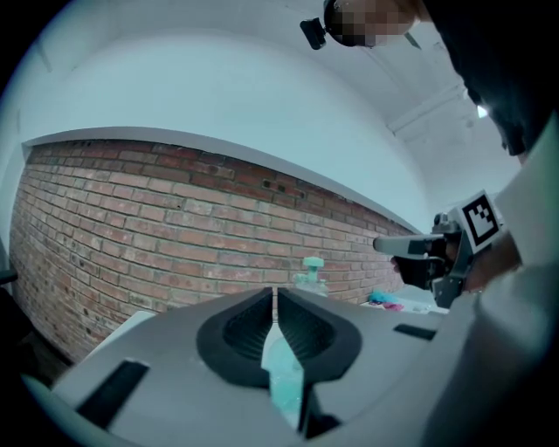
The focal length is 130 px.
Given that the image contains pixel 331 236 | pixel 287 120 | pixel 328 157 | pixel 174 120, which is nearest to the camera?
pixel 174 120

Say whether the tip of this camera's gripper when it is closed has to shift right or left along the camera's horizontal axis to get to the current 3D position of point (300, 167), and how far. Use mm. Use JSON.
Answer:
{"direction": "right", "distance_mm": 83}

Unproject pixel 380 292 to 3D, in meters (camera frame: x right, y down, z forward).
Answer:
(0.741, 0.499, 0.747)

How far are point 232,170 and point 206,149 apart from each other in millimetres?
140

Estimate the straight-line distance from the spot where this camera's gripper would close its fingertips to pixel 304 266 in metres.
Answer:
0.525

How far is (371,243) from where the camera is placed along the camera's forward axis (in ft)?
2.736

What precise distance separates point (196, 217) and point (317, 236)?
553 mm

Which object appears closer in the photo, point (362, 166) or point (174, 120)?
point (174, 120)

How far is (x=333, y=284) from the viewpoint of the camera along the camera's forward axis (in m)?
0.650

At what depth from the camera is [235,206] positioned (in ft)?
1.713

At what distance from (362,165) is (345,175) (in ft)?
0.785

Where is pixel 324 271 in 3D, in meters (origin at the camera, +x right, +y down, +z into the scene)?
(0.241, 0.253, 0.637)

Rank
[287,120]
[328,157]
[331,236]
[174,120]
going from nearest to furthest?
1. [174,120]
2. [287,120]
3. [328,157]
4. [331,236]

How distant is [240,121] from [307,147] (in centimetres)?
30.4

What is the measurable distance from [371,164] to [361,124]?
0.435 metres

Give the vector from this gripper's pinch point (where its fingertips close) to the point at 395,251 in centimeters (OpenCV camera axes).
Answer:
(15.9, -1.4, 3.9)

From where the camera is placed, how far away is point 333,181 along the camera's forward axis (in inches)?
22.56

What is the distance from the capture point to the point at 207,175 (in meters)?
0.493

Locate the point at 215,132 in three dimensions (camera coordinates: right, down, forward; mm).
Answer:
(-220, -322, 386)

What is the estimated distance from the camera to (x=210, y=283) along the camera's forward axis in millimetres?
440

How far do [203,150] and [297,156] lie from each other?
383mm

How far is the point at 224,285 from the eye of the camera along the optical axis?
0.458 m

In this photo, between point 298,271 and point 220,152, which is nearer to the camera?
point 220,152

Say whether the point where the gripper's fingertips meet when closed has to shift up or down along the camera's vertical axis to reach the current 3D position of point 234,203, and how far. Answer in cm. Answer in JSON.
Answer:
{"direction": "up", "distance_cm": 13.2}

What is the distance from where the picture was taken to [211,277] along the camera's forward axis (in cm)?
44.6

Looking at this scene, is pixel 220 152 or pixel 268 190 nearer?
pixel 220 152

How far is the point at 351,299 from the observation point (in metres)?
0.692
